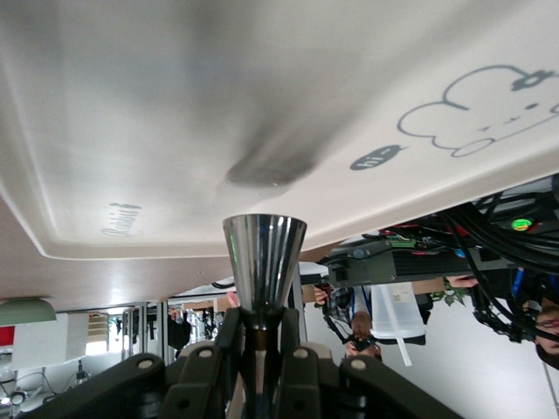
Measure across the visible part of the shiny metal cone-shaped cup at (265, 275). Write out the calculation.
True span: about 5.0 cm
Endpoints: (265, 215), (265, 329)
Apparent span = 329 - 215 = 114 px
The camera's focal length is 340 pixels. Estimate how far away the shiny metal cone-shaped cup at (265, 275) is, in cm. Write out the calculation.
Depth = focal length * true span / apparent span = 340 * 5.0 / 114 = 14.9 cm
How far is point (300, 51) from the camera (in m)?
0.083
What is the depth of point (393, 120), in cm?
12.3
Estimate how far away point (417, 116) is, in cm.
12.2
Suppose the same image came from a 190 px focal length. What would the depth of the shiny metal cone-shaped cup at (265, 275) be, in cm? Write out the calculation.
Depth = focal length * true span / apparent span = 190 * 5.0 / 114 = 8.3 cm
